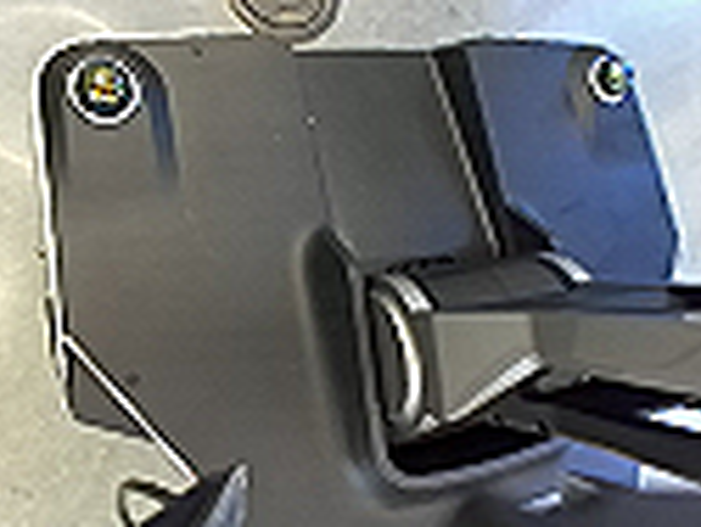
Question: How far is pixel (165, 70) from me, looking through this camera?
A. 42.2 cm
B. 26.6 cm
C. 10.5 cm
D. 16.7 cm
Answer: A. 42.2 cm

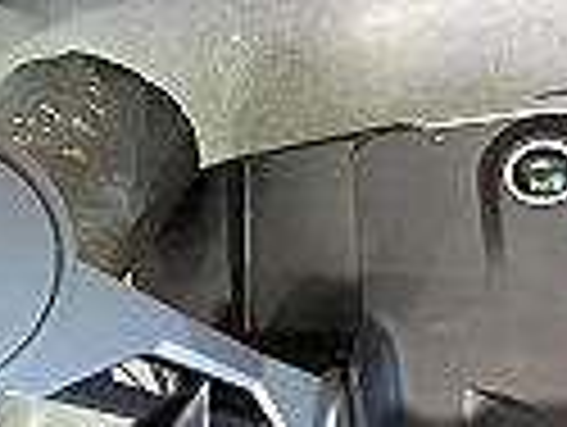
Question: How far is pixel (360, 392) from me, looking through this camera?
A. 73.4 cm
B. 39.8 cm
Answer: B. 39.8 cm

